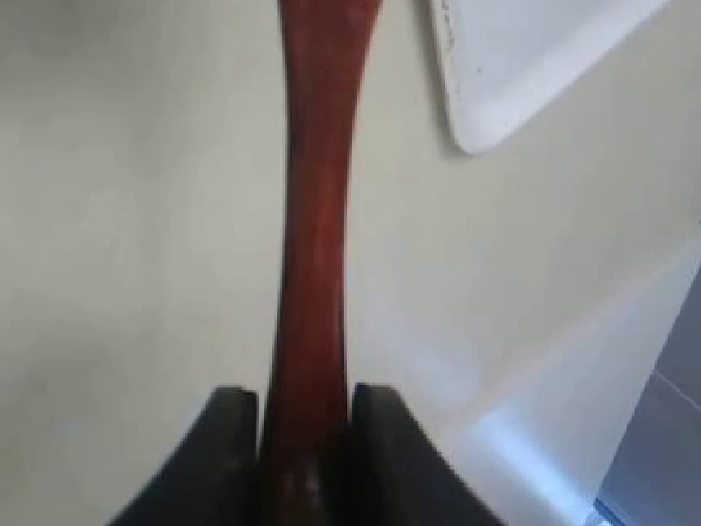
### Please report the distance between the lens and the reddish-brown wooden spoon at pixel (315, 181). In cm, please.
10.0 centimetres

### Please report the distance between the lens and the surface at (662, 246). In cm, please.
66.1 centimetres

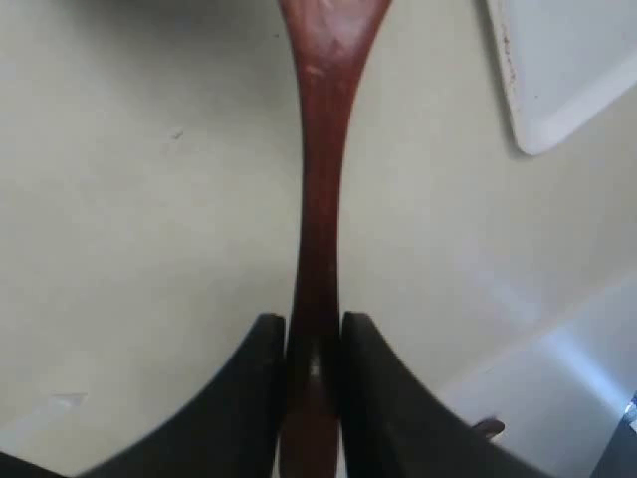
### Please report the distance between the lens and the spoon at pixel (320, 199). In cm, please.
9.8 centimetres

### Please report the distance between the lens and the surface at (546, 91). In cm, please.
29.9 centimetres

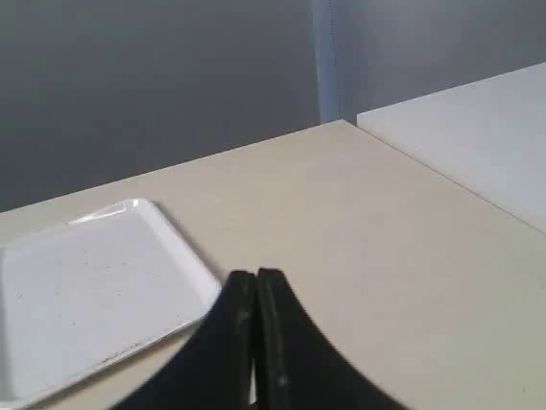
### Please report the distance between the lens and the whiter tabletop at pixel (491, 139). In cm, please.
61.4 centimetres

### Please report the distance between the lens and the white rectangular tray at pixel (88, 293). In cm, please.
45.7 centimetres

